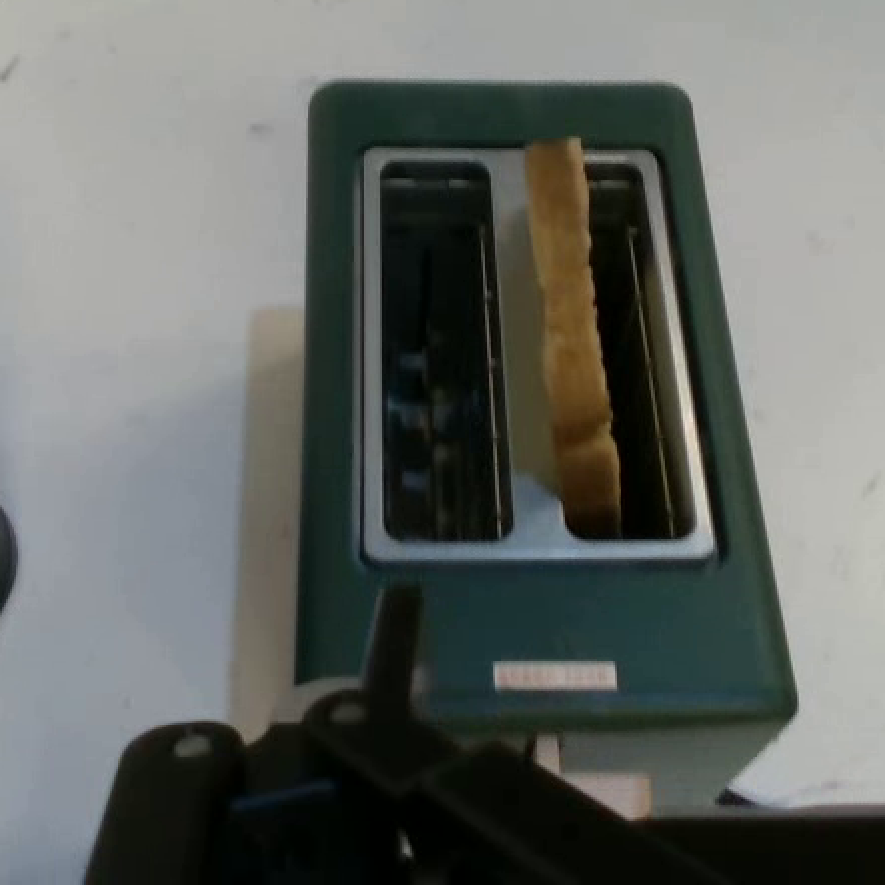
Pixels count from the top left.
The width across the toaster works out to 12.3cm.
